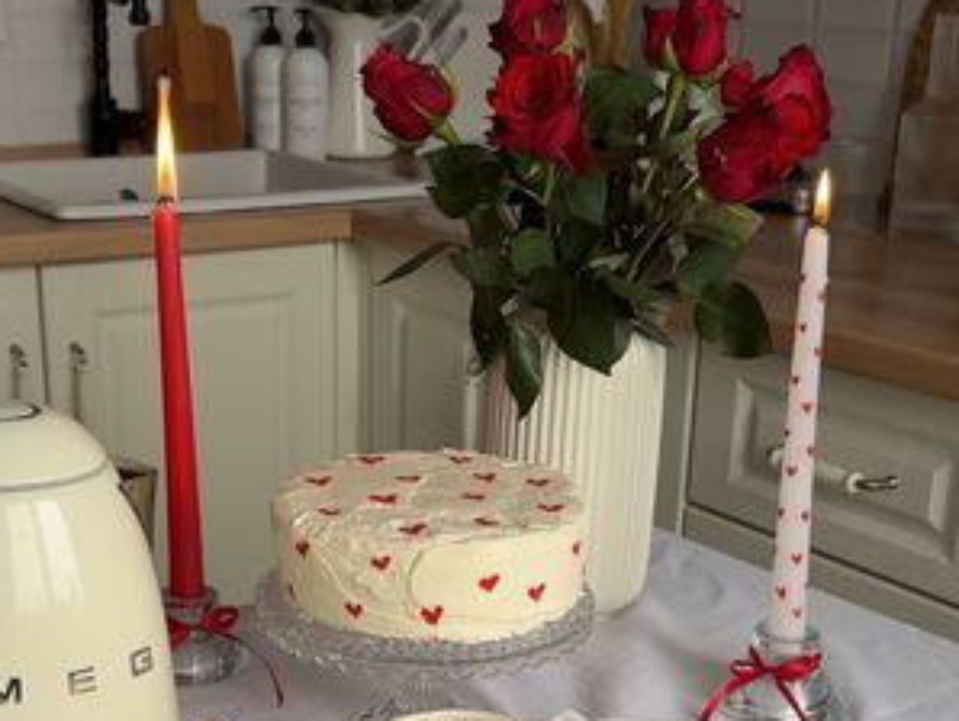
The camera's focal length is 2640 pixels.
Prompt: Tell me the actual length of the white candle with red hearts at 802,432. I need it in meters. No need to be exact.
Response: 0.3

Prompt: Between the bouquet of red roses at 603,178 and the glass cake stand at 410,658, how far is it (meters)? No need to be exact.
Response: 0.3

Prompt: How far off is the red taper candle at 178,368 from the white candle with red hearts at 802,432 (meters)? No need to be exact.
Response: 0.4

